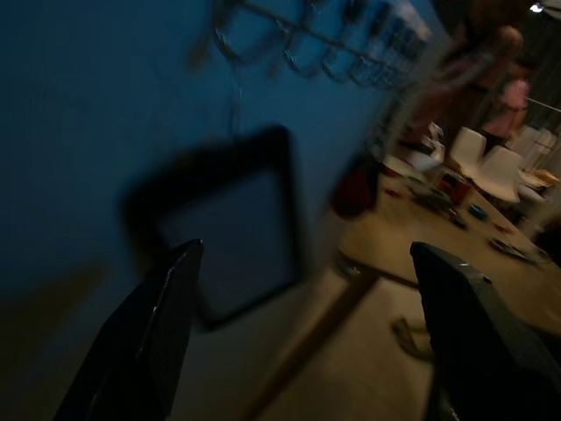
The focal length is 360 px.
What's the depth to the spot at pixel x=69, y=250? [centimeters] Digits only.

10.5

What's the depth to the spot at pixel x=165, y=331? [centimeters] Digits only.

7.9

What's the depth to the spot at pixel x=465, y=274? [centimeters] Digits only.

8.5

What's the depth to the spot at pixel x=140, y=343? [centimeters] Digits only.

6.9

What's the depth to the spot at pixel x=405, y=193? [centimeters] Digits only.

102.8

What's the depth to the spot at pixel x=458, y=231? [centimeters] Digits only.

91.6

